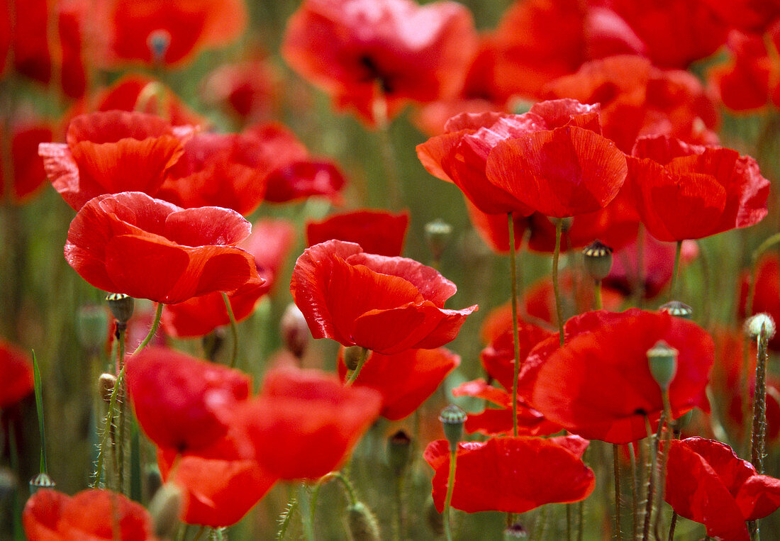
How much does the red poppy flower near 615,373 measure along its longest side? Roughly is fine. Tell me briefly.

I make the red poppy flower near 615,373 about 7 cm.

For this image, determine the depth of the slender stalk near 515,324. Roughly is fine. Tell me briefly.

About 45 cm from the camera.

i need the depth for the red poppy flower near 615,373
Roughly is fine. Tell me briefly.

Looks like 39 cm.

